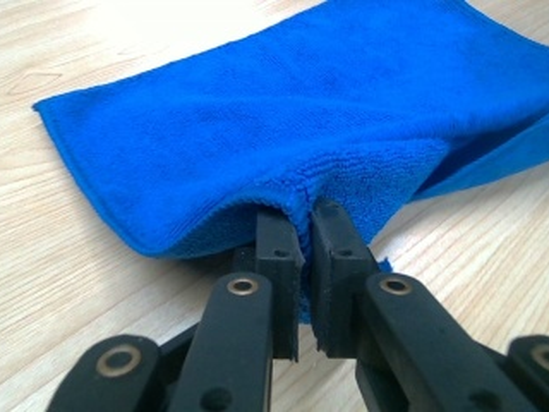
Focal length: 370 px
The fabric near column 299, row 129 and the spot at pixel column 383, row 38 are 10.9 centimeters apart.
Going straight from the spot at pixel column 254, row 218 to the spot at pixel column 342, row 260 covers 4.6 centimeters.
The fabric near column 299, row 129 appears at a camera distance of 20.3 centimeters.
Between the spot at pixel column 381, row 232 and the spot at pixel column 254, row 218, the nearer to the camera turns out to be the spot at pixel column 254, row 218.
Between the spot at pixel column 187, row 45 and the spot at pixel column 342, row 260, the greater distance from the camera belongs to the spot at pixel column 187, row 45.
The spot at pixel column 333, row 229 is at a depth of 9.2 centimeters.
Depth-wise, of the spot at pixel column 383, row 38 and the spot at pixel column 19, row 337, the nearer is the spot at pixel column 19, row 337.
